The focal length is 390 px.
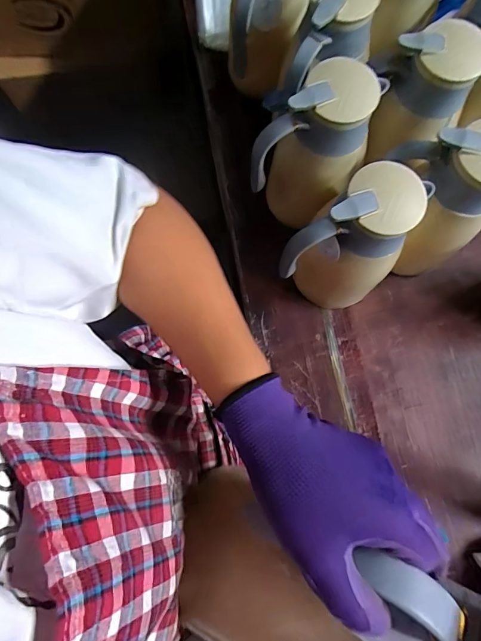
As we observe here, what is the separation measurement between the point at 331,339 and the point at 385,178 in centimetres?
29.1

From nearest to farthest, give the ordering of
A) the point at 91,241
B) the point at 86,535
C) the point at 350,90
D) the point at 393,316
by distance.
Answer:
the point at 86,535 < the point at 91,241 < the point at 350,90 < the point at 393,316

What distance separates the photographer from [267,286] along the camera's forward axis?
0.732m

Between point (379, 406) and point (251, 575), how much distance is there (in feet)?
1.321

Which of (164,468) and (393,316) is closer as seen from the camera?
(164,468)

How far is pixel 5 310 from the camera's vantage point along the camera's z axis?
19.3cm

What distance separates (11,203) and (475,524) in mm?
733

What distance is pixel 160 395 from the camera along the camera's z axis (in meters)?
0.294

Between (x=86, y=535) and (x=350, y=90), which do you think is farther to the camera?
(x=350, y=90)

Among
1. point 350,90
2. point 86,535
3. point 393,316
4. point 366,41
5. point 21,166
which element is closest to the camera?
point 86,535

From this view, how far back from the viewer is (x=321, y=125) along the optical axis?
1.553ft

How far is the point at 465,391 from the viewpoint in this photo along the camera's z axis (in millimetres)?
641

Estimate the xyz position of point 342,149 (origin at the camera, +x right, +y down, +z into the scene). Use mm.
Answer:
(131, -220, 506)

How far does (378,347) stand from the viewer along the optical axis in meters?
0.652

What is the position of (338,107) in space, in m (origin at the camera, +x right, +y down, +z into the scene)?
(0.112, -0.245, 0.452)

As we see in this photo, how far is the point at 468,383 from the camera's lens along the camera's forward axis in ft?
2.113

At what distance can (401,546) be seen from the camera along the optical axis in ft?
0.711

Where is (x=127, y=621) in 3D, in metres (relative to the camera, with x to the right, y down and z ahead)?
(-0.054, 0.144, 0.188)

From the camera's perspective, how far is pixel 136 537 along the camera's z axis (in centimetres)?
21.0

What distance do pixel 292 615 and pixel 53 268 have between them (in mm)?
292

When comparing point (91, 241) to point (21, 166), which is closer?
point (21, 166)

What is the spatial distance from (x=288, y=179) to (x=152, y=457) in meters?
0.446

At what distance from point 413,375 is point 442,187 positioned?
0.311 metres
